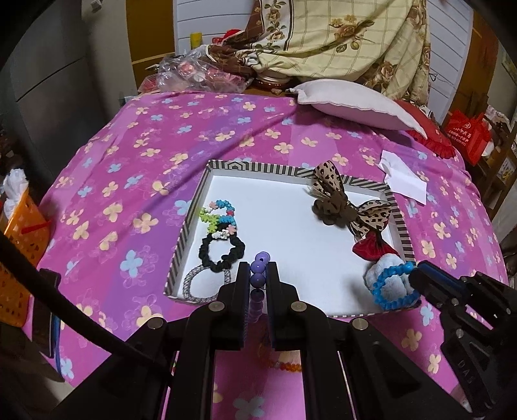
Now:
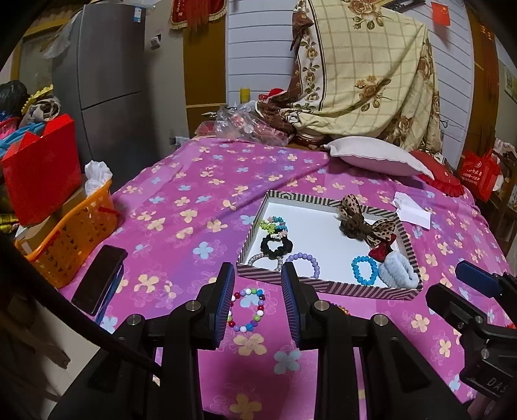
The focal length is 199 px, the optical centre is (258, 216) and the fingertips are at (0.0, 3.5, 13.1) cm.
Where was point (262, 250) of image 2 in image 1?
[201, 260]
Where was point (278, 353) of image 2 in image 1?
[237, 400]
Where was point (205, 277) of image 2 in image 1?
[136, 305]
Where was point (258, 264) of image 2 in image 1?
[197, 286]
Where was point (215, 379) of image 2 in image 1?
out of view
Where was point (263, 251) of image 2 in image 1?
[203, 262]
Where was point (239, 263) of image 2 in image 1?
[170, 289]
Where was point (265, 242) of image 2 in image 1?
[206, 245]
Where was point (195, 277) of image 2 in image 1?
[127, 306]
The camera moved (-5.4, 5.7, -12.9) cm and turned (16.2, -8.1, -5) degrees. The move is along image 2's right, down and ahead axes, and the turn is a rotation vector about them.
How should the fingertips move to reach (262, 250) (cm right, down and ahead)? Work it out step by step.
Same point in image 1: (201, 260)
Lens distortion: small
Without the rotation = (201, 260) rotated by (-16.2, 8.1, 5) degrees = (220, 318)
Shift in y = 318 - 250 = 68 px
Pixels from centre = 318 - 216 = 102 px
Depth = (focal length × move down - pixels from centre × move ahead) / shift = (199 × 5.7 - 102 × (-12.9)) / 68 = (1134.3 - (-1315.8)) / 68 = 2450.1 / 68 = 36.0 cm
Right of the camera = (x - centre x) × depth / focal length = (262 - 258) × 36.0 / 199 = 0.7 cm
Down from the camera = (y - centre y) × depth / focal length = (250 - 216) × 36.0 / 199 = 6.2 cm
Offset = (right, down, depth) - fingertips = (0.7, 6.2, 36.0) - (0.0, 3.5, 13.1) = (0.7, 2.7, 22.9) cm
Between the fingers? no
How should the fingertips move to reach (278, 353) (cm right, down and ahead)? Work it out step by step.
Same point in image 1: (237, 400)
Lens distortion: too large to triangulate
Depth ≈ 22.1 cm
Right of the camera ≈ 2.6 cm
Down from the camera ≈ 18.4 cm
Offset = (right, down, depth) - fingertips = (2.6, 18.4, 22.1) - (0.0, 3.5, 13.1) = (2.6, 14.9, 9.0) cm
Between the fingers? no
